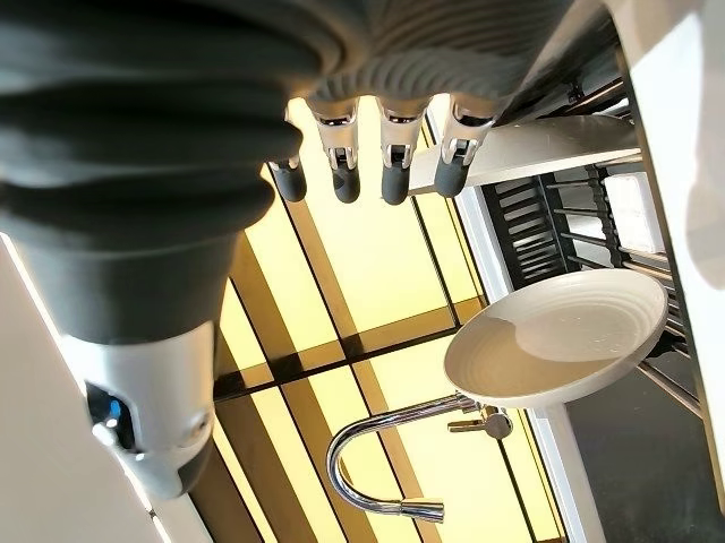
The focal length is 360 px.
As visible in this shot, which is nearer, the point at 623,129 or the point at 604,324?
the point at 623,129

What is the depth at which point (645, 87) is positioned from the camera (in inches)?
3.19

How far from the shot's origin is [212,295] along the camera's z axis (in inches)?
2.40

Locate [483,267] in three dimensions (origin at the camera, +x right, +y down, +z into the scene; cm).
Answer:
(22.1, -3.6, 58.7)

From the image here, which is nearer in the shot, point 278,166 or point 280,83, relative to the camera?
point 280,83

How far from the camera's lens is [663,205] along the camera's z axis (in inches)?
3.63

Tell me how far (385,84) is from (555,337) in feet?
1.022

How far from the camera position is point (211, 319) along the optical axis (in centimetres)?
6.3

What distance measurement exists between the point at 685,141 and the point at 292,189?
13.1 centimetres

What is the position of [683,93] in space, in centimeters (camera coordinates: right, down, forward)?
(6.7, -4.0, 7.1)

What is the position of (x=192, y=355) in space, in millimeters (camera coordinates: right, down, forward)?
(-27, 12, 63)

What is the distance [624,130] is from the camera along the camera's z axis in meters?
0.180

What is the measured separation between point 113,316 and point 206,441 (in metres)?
0.036

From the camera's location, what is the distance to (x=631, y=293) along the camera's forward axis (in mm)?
291

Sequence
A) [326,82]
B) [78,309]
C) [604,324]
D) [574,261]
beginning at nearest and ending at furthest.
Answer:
[78,309], [326,82], [604,324], [574,261]

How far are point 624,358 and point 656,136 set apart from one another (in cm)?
16.7

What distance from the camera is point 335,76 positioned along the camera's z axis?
0.251ft

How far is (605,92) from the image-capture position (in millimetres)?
183

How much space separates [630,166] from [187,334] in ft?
1.068

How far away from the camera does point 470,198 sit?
0.575m

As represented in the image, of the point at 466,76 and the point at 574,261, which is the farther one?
the point at 574,261

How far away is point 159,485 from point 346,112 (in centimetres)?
11.5

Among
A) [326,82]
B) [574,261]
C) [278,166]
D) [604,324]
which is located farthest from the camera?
[574,261]
